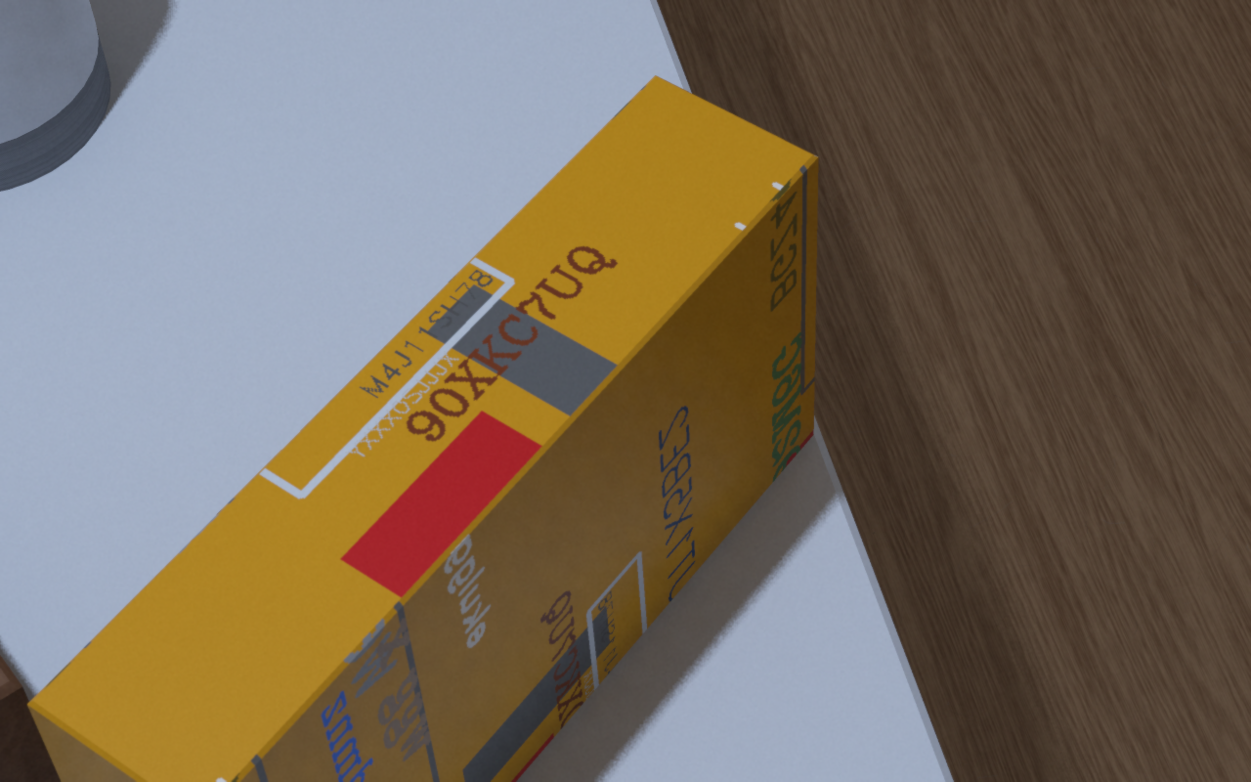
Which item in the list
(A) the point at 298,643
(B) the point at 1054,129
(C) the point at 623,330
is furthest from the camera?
(B) the point at 1054,129

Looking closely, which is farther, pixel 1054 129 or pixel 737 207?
pixel 1054 129

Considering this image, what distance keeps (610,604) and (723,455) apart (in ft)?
0.126

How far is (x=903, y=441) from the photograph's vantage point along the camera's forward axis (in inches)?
57.73

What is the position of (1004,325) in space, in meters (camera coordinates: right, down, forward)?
(0.219, -0.038, 1.513)

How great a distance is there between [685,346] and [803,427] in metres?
0.078

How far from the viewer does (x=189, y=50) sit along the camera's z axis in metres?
0.636

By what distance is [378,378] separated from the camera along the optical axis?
0.459 m

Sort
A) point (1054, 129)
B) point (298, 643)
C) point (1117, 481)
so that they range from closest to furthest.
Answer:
point (298, 643), point (1117, 481), point (1054, 129)

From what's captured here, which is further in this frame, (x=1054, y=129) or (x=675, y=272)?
(x=1054, y=129)

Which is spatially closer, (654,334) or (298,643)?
(298,643)

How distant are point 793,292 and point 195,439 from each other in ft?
0.458

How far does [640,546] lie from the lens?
50.4 cm

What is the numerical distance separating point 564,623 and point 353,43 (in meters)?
0.200

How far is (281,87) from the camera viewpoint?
0.627 meters

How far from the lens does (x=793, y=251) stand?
498 millimetres

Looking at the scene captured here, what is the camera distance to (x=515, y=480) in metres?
0.445

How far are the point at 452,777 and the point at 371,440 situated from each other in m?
0.071

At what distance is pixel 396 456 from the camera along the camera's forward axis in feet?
1.471

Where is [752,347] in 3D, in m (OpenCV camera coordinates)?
(0.024, -0.008, 0.504)

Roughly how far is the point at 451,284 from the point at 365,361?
0.107 meters

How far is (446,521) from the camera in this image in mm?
440

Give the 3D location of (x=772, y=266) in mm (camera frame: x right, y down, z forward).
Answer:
(28, -23, 493)
